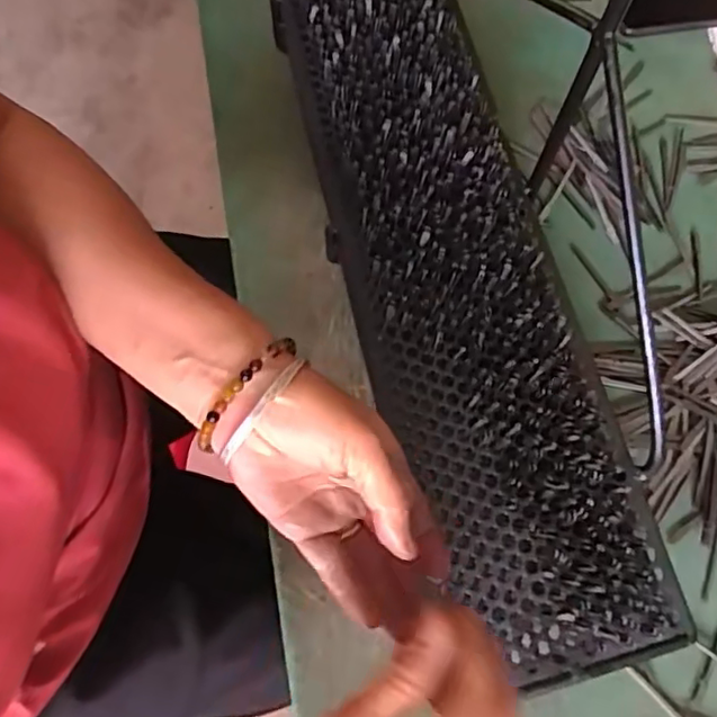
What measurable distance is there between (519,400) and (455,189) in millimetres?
150

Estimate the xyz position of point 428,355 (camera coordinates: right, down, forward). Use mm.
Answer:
(46, -4, 423)

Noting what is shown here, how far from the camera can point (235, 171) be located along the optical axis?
1.795ft

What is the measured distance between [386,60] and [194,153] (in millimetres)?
892

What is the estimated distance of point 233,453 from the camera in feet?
1.01

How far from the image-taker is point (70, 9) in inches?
53.88

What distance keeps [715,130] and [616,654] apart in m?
0.45

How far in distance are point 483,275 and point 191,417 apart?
20.9cm

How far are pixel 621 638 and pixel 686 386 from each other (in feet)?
0.65

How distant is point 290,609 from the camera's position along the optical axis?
0.45 metres

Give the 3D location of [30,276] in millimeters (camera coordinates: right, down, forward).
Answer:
(-154, -40, 315)

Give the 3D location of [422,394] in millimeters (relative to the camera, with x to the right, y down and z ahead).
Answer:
(42, 21, 419)

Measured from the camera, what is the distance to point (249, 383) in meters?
0.30

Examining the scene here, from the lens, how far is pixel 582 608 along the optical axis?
1.240 ft

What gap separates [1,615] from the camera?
290 millimetres

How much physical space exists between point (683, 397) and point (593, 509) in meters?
0.15

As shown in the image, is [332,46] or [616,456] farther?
[332,46]

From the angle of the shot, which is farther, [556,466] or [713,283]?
[713,283]

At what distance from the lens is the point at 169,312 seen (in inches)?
12.68

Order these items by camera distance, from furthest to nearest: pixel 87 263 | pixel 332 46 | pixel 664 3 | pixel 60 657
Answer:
pixel 664 3 > pixel 332 46 > pixel 60 657 > pixel 87 263

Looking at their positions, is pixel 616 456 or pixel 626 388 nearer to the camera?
pixel 616 456

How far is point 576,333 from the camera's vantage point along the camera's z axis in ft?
1.43

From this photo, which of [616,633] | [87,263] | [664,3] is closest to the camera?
[87,263]
